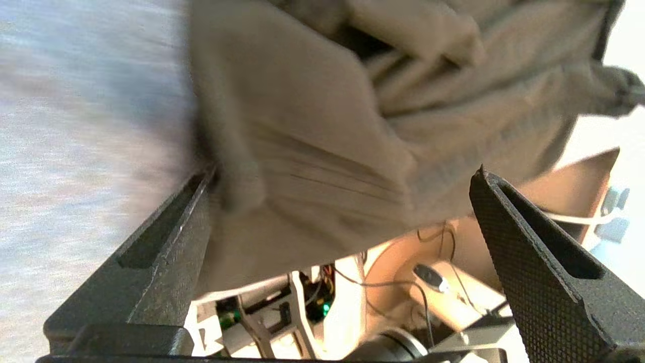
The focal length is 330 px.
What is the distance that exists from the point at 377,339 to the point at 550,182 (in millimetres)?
990

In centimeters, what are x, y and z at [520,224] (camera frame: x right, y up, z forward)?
(5.6, -1.1, 9.1)

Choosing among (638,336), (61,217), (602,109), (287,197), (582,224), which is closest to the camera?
(638,336)

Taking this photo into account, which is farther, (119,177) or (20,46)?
(119,177)

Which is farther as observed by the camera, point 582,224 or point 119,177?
point 582,224

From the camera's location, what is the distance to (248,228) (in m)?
0.17

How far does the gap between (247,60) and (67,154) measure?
0.239 feet

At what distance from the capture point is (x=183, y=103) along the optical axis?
130 mm

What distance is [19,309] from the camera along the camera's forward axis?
0.13 meters

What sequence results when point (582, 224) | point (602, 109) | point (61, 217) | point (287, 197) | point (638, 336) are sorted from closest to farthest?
1. point (638, 336)
2. point (61, 217)
3. point (287, 197)
4. point (602, 109)
5. point (582, 224)

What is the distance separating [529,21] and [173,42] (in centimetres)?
26.5

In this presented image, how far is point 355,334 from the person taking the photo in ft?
2.93

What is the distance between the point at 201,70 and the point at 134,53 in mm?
22

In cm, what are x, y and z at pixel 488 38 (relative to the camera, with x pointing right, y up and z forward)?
(11.7, 10.4, 22.8)

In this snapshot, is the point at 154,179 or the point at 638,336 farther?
the point at 154,179

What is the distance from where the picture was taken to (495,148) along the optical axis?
0.30m

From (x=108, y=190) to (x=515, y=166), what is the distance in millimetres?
375

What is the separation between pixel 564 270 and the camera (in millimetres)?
78

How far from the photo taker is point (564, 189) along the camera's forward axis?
1085mm

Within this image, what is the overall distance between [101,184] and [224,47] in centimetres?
7.0

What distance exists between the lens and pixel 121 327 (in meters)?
0.06

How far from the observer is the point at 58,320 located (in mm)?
64

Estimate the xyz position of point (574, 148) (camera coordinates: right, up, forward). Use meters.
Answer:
(0.396, 0.059, 0.506)
